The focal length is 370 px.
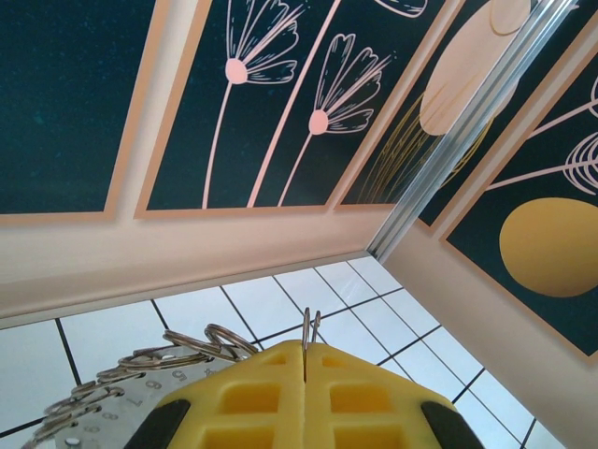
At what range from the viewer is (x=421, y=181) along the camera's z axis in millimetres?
777

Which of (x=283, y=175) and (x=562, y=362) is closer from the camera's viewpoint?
(x=283, y=175)

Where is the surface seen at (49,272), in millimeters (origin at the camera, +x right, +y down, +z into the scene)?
(-246, 46, 363)

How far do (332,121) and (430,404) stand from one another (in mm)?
458

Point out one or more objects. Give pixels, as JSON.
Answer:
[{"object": "keyring", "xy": [177, 354]}]

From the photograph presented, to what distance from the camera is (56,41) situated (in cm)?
25.0

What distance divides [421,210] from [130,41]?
0.673 meters

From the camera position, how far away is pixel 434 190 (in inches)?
30.70

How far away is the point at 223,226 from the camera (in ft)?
1.613

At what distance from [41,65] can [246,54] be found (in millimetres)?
166

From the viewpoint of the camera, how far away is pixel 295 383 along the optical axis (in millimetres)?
70

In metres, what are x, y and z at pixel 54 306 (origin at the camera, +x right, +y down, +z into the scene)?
(-0.258, 0.085, 0.390)

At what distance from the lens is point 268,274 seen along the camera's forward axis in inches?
23.14

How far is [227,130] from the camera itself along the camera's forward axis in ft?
1.283

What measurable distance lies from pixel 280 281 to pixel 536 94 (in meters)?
0.561

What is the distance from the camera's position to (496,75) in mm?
670

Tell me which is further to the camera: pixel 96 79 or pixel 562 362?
pixel 562 362
